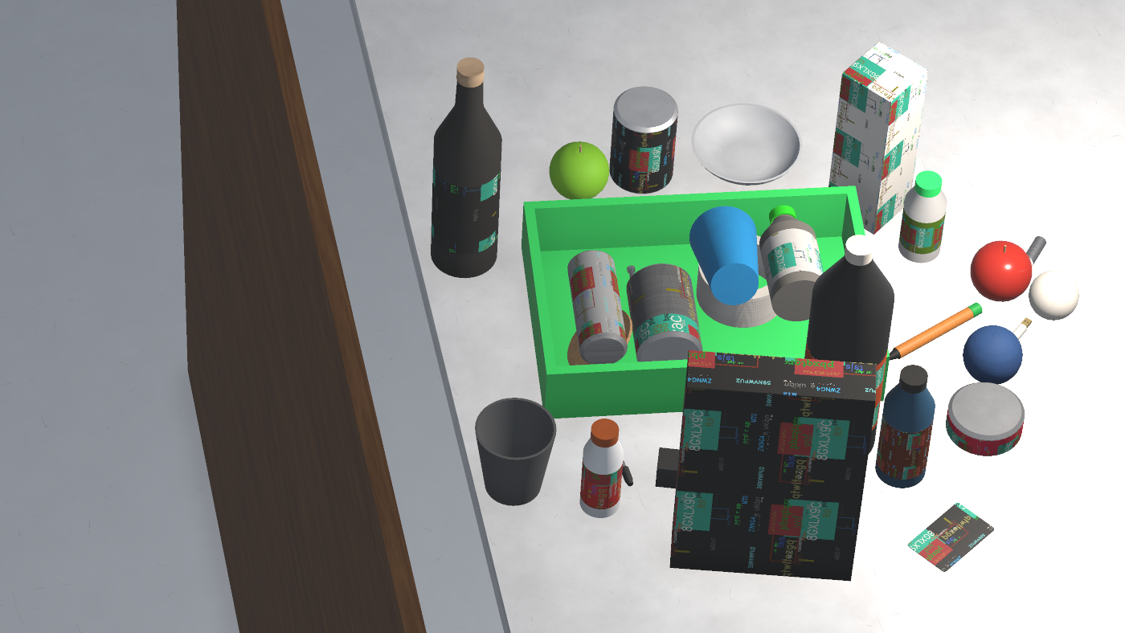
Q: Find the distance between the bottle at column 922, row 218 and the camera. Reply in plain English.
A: Looking through the camera, the bottle at column 922, row 218 is about 5.24 meters away.
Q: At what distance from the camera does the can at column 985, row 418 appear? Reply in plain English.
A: In camera coordinates, the can at column 985, row 418 has a depth of 5.10 meters.
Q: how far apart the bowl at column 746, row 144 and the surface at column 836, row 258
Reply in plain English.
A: distance from the bowl at column 746, row 144 to the surface at column 836, row 258 is roughly 0.20 meters
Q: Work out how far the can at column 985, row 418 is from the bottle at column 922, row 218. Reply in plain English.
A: The actual distance between the can at column 985, row 418 and the bottle at column 922, row 218 is close to 0.27 meters.
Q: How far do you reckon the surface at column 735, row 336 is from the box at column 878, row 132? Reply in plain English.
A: A string stretched from the surface at column 735, row 336 to the box at column 878, row 132 would measure 0.28 meters.
